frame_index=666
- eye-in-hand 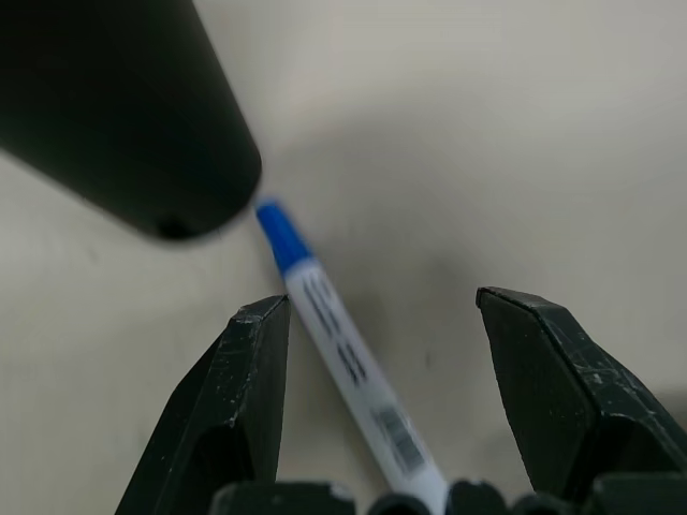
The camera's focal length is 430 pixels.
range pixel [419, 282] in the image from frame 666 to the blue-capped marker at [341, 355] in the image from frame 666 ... 3.3 cm.
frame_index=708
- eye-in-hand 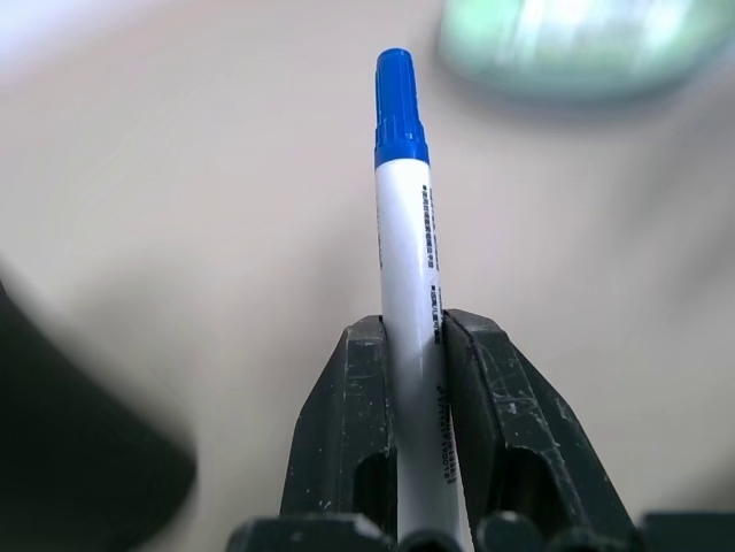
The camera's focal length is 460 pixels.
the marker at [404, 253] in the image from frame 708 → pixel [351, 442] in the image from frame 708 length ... 4.7 cm.
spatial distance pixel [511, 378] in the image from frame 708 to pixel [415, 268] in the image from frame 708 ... 3.4 cm.
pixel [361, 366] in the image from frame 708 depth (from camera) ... 7.6 cm.
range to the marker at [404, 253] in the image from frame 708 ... 9.8 cm.
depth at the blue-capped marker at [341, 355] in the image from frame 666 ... 12.8 cm.
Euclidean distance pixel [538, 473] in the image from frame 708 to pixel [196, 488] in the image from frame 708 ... 15.9 cm.
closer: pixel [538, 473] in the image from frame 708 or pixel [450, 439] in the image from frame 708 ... Pixel [538, 473] in the image from frame 708.
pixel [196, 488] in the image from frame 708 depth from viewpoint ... 17.8 cm.
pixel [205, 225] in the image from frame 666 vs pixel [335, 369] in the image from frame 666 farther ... Pixel [205, 225] in the image from frame 666.
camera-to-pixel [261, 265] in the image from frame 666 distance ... 15.0 cm.
